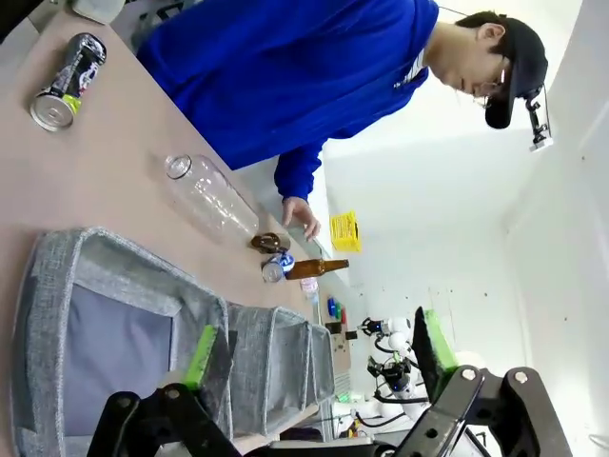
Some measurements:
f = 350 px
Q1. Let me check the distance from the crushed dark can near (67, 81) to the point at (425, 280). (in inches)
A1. around 145.2 inches

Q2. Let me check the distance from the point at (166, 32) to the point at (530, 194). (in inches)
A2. around 118.7 inches

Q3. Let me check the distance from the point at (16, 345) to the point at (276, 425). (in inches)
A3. around 19.1 inches

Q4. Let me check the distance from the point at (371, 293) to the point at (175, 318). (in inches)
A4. around 134.3 inches

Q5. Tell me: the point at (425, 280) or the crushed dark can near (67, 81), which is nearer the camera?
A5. the crushed dark can near (67, 81)

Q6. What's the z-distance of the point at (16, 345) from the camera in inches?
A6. around 8.0 inches

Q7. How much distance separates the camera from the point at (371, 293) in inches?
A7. around 145.7 inches

